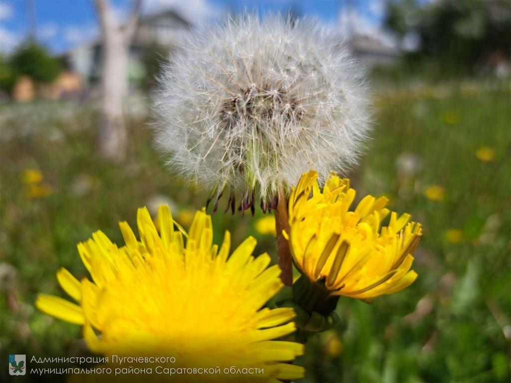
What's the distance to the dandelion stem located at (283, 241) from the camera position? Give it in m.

about 0.126 meters

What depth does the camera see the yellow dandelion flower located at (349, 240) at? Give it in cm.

about 12.6 centimeters

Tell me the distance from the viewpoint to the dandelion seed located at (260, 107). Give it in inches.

about 5.4 inches

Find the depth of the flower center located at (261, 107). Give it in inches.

about 5.4 inches

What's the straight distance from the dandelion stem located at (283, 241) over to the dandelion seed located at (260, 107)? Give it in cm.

about 3.3 centimeters

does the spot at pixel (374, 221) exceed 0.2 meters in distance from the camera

no

